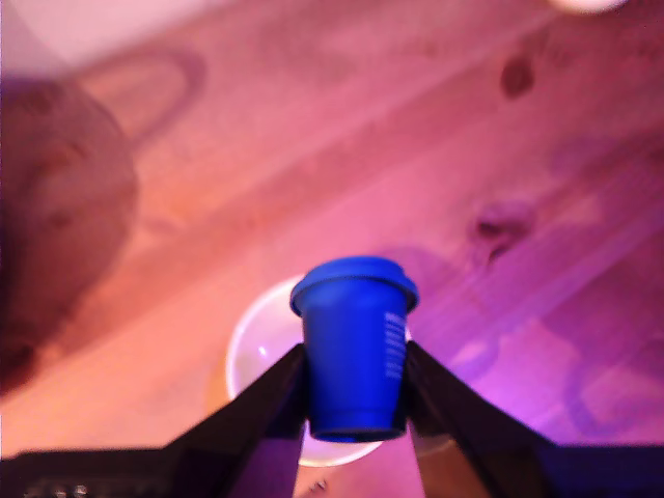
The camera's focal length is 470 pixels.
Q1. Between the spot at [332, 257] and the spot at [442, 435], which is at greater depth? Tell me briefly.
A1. The spot at [332, 257], it's more distant.

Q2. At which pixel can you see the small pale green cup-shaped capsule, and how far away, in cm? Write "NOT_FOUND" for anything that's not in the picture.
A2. NOT_FOUND

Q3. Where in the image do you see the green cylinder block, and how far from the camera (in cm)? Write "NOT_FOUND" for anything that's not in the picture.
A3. NOT_FOUND

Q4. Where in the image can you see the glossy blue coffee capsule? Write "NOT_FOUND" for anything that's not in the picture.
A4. [354, 348]

